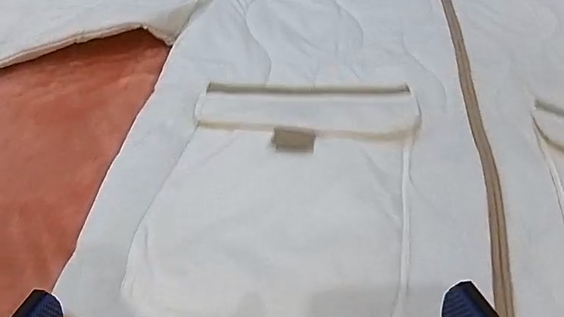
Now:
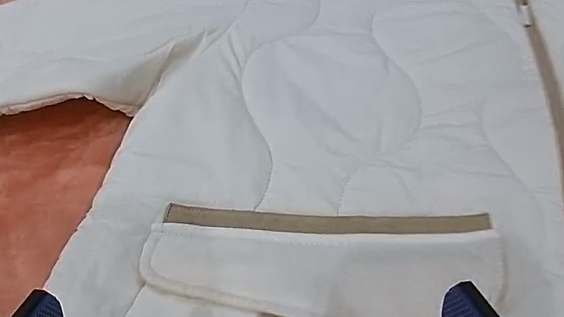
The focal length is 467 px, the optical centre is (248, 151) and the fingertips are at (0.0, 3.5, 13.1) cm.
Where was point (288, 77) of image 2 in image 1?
[277, 16]
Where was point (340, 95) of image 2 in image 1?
[311, 27]
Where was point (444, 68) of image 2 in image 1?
[378, 12]
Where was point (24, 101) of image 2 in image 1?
[96, 30]
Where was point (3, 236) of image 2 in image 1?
[82, 118]
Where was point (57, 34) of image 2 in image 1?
out of view
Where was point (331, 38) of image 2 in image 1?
out of view
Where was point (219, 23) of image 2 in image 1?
out of view
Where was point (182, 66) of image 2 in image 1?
[205, 11]
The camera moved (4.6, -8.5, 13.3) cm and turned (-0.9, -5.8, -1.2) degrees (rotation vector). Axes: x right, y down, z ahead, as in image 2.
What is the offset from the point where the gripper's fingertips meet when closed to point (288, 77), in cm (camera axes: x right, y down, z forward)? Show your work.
Same point in image 1: (277, 16)
Lens distortion: too large to triangulate
Estimated depth: about 27.5 cm
Right of the camera = (x - centre x) * depth / focal length = (288 - 248) * 27.5 / 467 = 2.4 cm
Down from the camera = (y - centre y) * depth / focal length = (77 - 151) * 27.5 / 467 = -4.4 cm
From the fingertips = (right, down, depth) - fingertips = (2.4, -4.4, 27.5) - (0.0, 3.5, 13.1) = (2.4, -7.9, 14.4) cm
Would closing now pinch that exact spot? no
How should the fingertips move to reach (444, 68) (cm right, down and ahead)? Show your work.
Same point in image 1: (378, 12)
Lens distortion: too large to triangulate
Estimated depth: about 27.3 cm
Right of the camera: about 12.3 cm
Down from the camera: about -5.3 cm
From the fingertips = (right, down, depth) - fingertips = (12.3, -5.3, 27.3) - (0.0, 3.5, 13.1) = (12.3, -8.8, 14.2) cm
Would closing now pinch that exact spot? no
